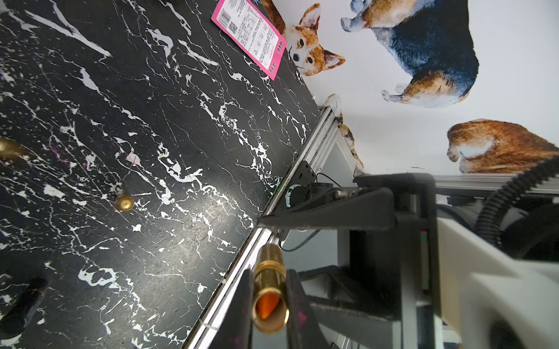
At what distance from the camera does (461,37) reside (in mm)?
358

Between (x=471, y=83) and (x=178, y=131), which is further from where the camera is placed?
(x=471, y=83)

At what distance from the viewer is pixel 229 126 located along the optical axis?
0.40 meters

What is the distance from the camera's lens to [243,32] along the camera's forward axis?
0.41 meters

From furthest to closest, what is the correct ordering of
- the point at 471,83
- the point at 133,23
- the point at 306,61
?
the point at 306,61
the point at 471,83
the point at 133,23

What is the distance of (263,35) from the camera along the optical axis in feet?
1.47

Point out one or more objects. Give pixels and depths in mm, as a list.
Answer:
- gold lipstick (269, 287): 94 mm

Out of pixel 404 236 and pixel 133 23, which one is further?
pixel 133 23

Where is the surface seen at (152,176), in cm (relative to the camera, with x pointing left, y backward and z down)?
(19.2, -31.1, 0.9)

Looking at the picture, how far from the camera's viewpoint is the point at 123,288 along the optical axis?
28.7cm

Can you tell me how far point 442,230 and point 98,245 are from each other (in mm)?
380

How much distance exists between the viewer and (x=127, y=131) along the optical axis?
0.957ft

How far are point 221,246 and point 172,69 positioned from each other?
31.2 cm

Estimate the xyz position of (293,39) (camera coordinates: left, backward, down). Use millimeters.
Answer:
(-56, -530, -332)

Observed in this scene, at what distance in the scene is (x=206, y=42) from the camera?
0.37 metres

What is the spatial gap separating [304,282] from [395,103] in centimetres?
52.5

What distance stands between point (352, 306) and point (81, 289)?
1.123 feet

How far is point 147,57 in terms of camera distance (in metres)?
0.31
